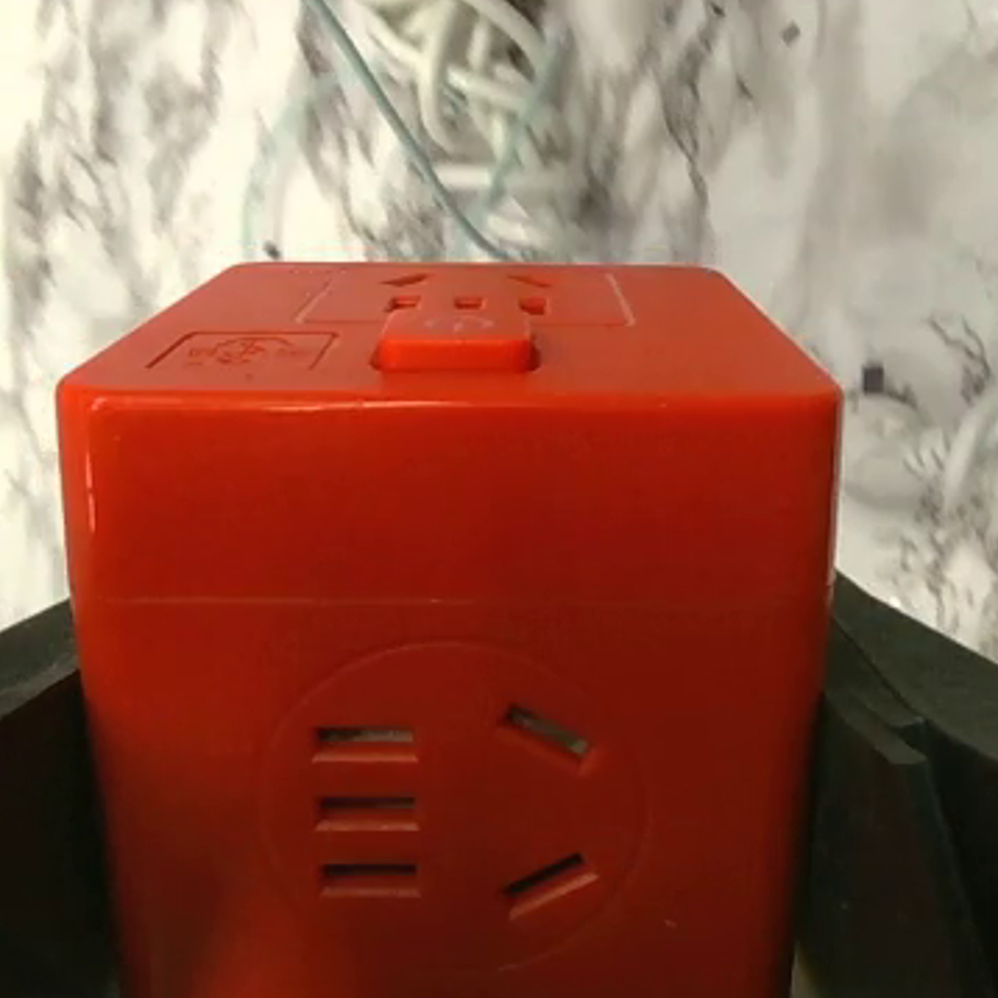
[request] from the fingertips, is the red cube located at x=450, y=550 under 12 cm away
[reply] Yep.
